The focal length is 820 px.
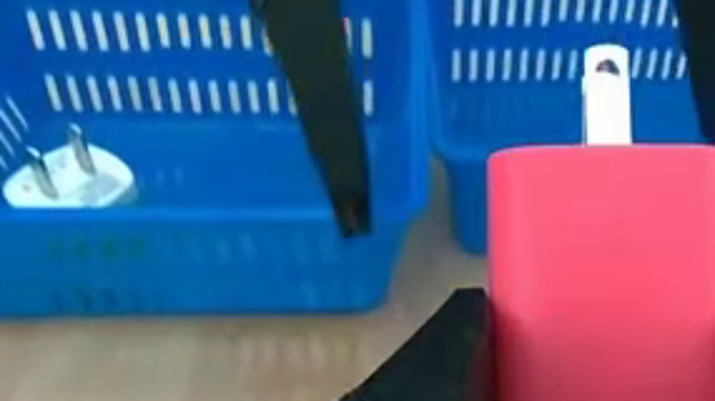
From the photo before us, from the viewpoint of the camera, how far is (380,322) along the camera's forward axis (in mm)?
259

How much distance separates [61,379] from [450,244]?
0.397ft

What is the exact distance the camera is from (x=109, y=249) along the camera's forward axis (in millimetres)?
232

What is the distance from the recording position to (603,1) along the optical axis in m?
0.31

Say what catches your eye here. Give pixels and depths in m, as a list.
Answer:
- white plug [66,179]: 0.253 m
- pink-red block [610,281]: 0.094 m

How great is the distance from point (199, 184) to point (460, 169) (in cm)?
10.9

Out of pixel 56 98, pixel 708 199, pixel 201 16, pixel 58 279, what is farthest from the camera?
pixel 56 98

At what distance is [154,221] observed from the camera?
0.22m

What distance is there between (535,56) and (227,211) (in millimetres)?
162

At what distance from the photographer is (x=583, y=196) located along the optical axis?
0.10m

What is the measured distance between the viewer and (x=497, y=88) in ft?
1.09

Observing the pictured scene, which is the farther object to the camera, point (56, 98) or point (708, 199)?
point (56, 98)

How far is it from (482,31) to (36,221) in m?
0.18

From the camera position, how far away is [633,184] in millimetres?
95

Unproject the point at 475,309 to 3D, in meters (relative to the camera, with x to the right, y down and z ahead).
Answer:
(0.014, 0.013, 0.098)

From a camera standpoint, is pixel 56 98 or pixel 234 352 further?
pixel 56 98

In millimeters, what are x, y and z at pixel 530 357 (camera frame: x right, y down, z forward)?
(21, 19, 96)

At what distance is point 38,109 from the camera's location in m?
0.32
